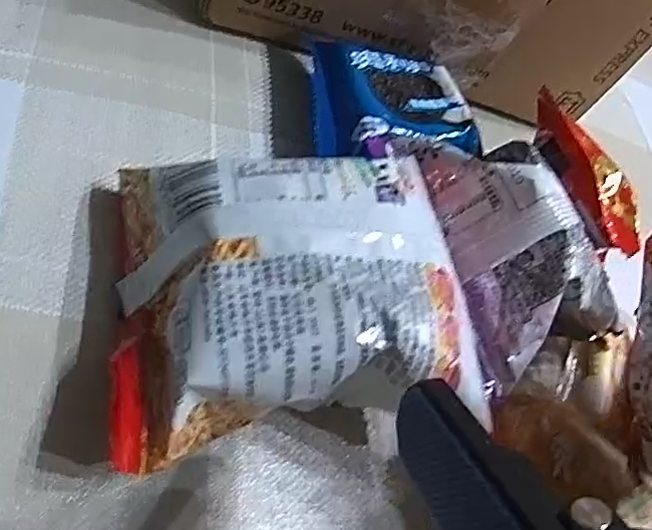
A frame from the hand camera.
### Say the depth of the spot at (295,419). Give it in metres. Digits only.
0.189

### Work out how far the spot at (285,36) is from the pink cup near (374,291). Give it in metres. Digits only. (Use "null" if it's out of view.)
null

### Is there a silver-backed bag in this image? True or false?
true

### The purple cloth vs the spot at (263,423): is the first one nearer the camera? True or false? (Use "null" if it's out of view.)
null

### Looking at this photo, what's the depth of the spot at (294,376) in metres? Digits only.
0.146

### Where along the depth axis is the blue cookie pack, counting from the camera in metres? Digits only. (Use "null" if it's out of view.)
0.247

